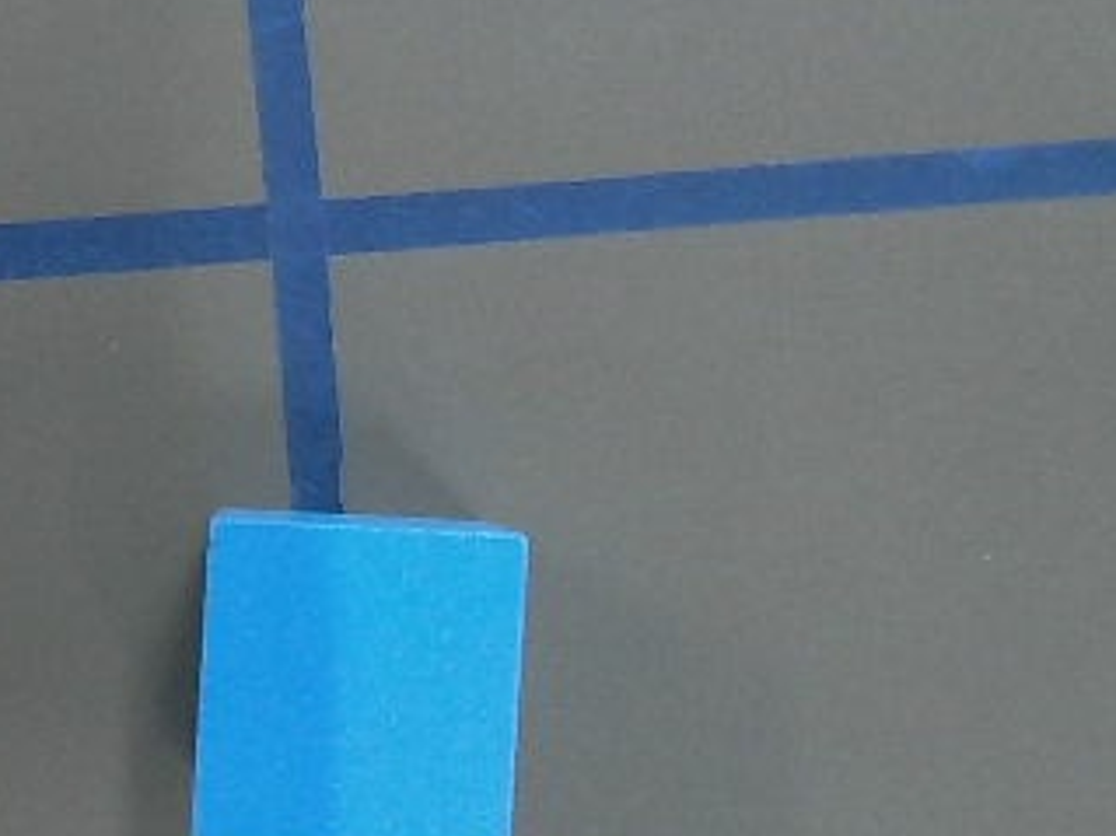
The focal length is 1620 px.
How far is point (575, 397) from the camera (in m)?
0.293
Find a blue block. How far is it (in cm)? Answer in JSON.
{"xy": [365, 634], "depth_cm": 24.0}
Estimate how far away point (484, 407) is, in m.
0.292
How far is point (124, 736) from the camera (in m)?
0.291
